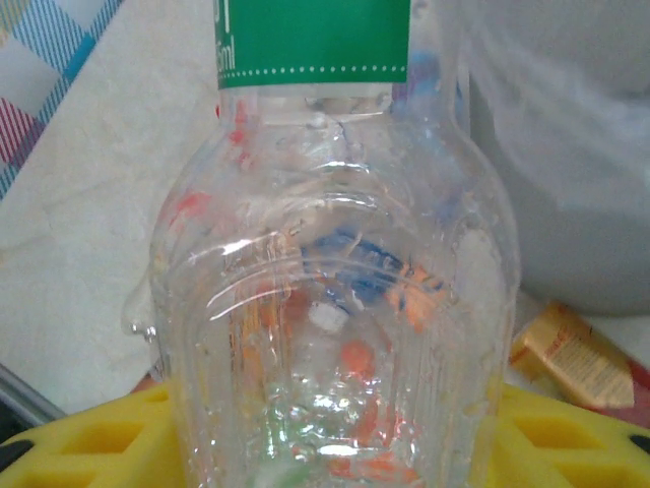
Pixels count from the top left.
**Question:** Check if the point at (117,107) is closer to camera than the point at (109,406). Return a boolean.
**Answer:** false

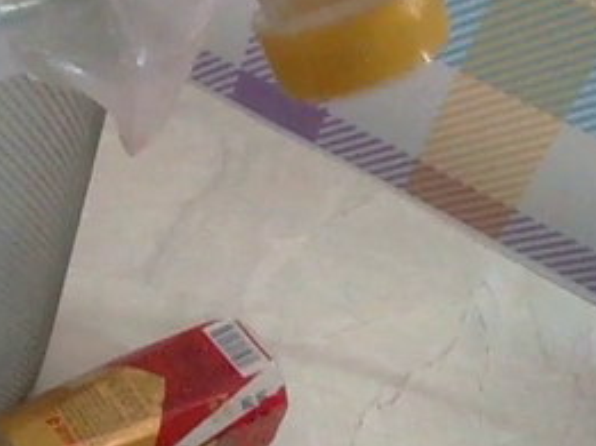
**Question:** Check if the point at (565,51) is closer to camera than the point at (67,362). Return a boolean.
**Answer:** false

